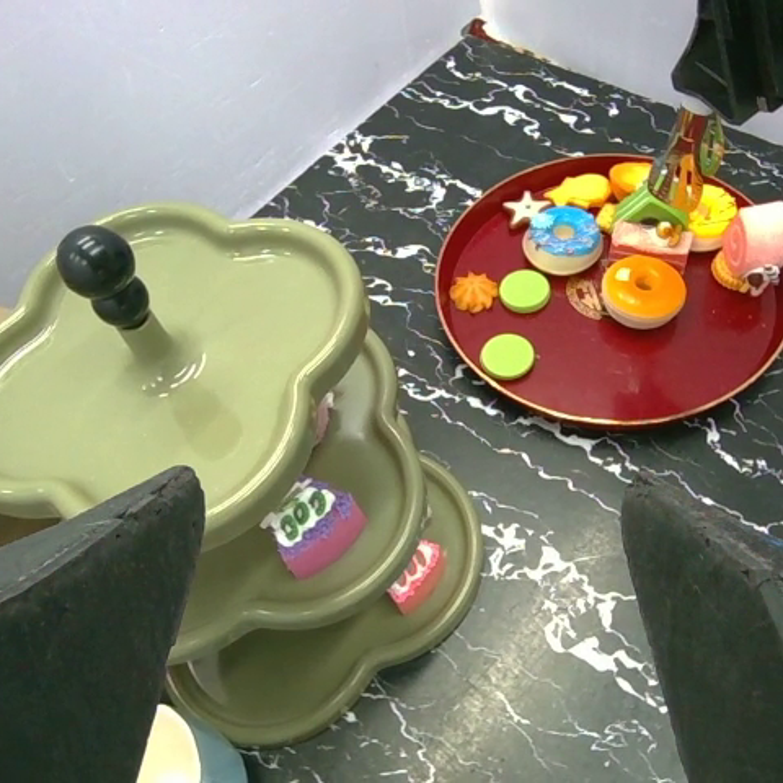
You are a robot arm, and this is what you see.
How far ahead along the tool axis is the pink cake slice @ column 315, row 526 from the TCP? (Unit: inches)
Roughly 4.0 inches.
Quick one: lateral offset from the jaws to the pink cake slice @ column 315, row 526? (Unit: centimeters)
5.2 centimeters to the left.
